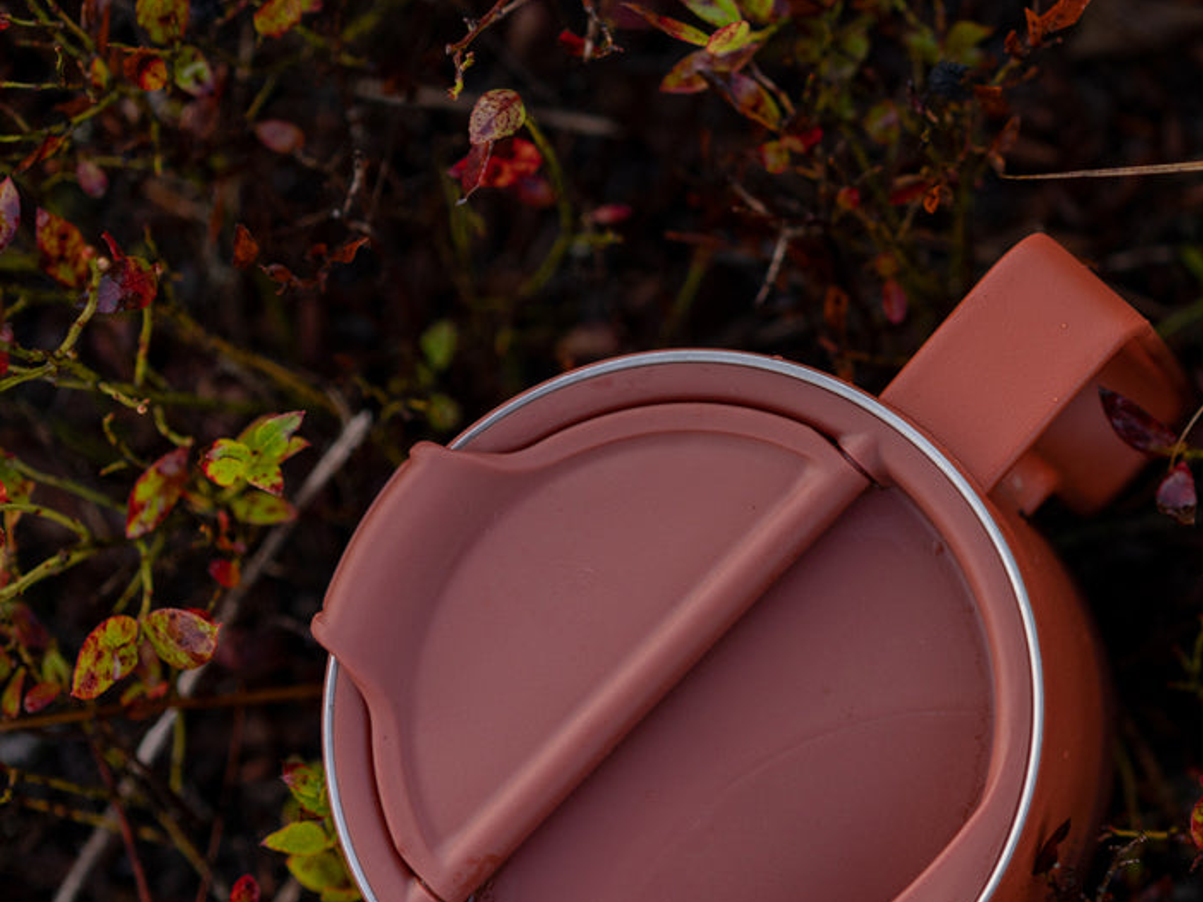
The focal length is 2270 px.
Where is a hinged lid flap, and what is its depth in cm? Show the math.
Position in the image: (556, 604)
Edges: (376, 763), (783, 419)
Apparent size = sqrt((783 - 376)^2 + (763 - 419)^2) = 533 px
Physical size: about 6.8 cm
Depth = focal length * physical size / apparent size = 2270 * 6.8 / 533 = 29.0 cm
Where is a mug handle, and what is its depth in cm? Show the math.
Position in the image: (1037, 379)
Edges: (896, 410), (1171, 355)
Apparent size = sqrt((1171 - 896)^2 + (410 - 355)^2) = 280 px
Physical size: about 3.5 cm
Depth = focal length * physical size / apparent size = 2270 * 3.5 / 280 = 28.4 cm
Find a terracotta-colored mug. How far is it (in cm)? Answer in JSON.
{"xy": [740, 690], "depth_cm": 28.7}
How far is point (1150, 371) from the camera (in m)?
0.304
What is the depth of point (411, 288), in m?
0.378
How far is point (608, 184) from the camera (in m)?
0.381
